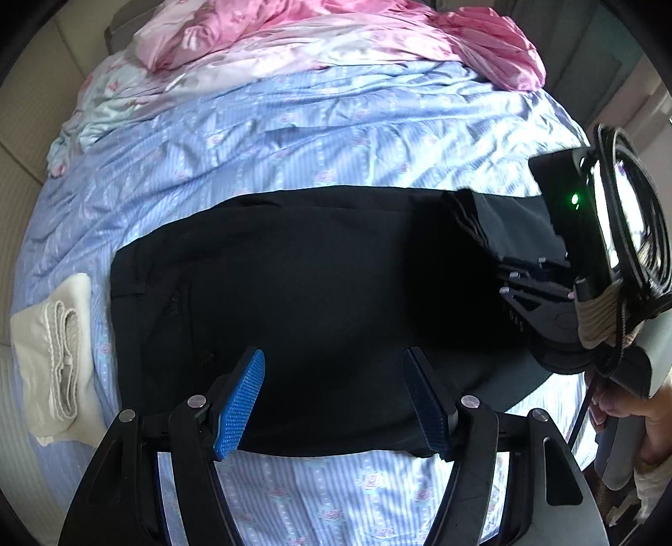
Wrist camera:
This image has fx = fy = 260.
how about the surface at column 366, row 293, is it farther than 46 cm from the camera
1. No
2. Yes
1. No

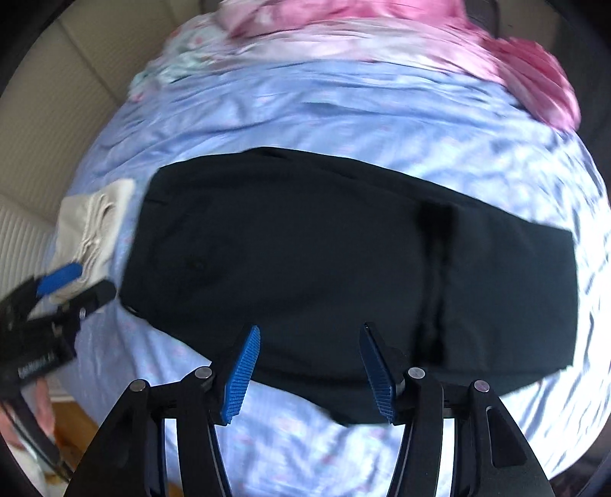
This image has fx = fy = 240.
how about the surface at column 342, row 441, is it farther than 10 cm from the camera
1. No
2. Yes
2. Yes

